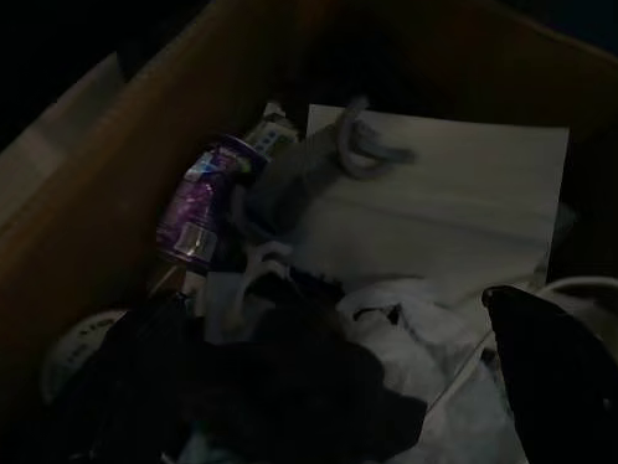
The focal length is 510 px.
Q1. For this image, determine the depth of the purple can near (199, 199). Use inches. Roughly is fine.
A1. roughly 14in

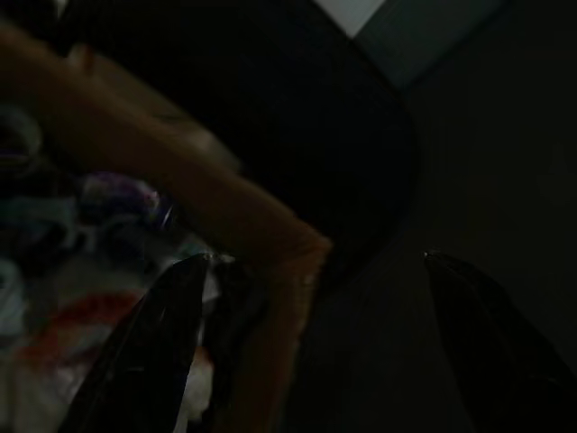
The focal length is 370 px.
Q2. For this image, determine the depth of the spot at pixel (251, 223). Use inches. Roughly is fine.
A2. roughly 16in

